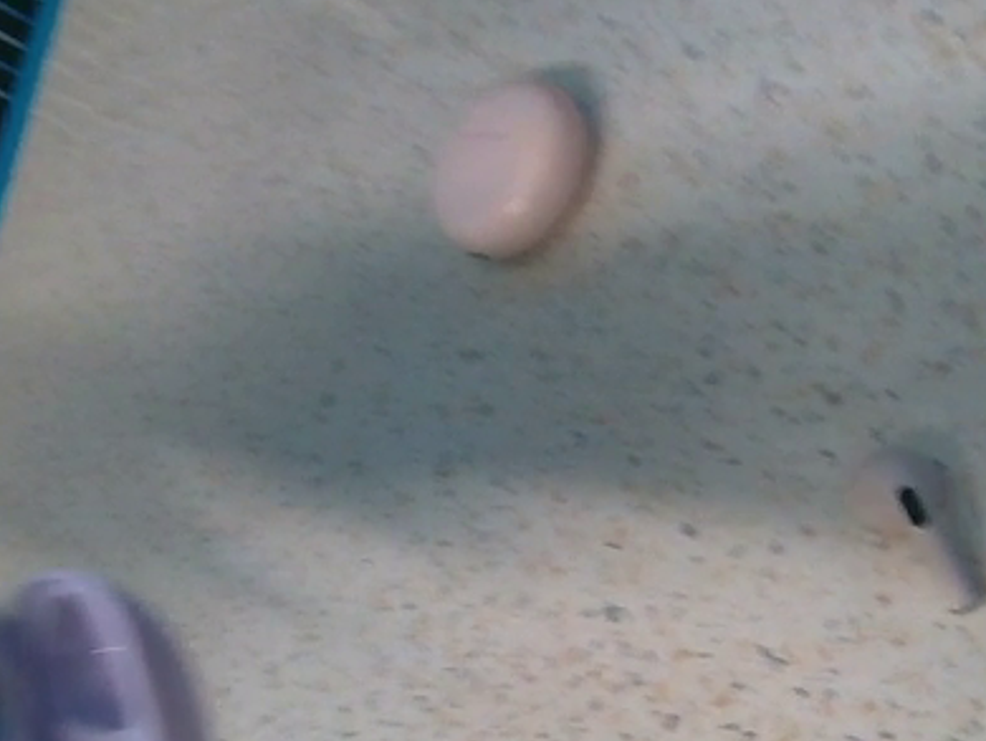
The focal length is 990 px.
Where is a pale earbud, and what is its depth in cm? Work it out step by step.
Position in the image: (901, 494)
Opposite edges: (867, 459), (983, 569)
Apparent size = √((983 − 867)² + (569 − 459)²) = 160 px
Physical size ≈ 2.8 cm
Distance = focal length × physical size / apparent size = 990 × 2.8 / 160 = 17.3 cm
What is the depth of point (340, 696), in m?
0.292
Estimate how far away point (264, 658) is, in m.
0.323
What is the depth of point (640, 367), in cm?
24.0
